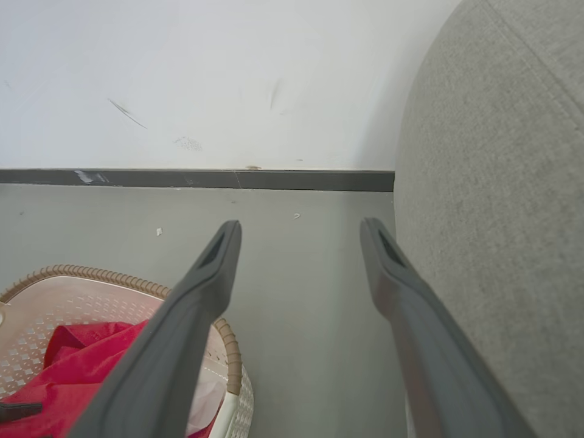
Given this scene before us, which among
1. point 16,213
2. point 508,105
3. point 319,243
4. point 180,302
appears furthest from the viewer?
point 16,213

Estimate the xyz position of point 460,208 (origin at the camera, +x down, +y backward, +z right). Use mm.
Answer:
(-5, -147, 81)

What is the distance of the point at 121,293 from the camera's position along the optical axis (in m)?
0.310

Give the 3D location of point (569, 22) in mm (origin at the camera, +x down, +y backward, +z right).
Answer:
(-80, -121, 114)

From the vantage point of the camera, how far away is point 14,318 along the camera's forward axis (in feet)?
1.009

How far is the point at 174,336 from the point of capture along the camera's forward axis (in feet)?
0.221

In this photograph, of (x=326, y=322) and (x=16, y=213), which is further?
(x=16, y=213)

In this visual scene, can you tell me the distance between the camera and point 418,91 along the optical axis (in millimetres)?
247

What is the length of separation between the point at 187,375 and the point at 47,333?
39.1 centimetres

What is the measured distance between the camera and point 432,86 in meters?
0.213

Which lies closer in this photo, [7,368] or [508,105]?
[508,105]

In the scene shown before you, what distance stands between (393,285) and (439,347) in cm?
1.9

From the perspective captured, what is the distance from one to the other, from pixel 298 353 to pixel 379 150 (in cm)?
30.0

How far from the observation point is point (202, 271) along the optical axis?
3.34 inches

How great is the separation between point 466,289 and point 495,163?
0.054 m

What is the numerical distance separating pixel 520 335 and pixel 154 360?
11.0 cm

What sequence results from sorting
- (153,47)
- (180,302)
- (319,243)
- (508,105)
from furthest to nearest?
(319,243) > (153,47) > (508,105) > (180,302)

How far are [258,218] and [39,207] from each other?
1.599 ft

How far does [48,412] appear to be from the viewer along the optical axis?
25.3 cm

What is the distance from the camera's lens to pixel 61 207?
2.008ft

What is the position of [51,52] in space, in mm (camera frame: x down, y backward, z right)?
(-235, -409, -339)

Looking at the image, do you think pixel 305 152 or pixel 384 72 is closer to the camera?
pixel 384 72

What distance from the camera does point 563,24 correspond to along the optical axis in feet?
0.401
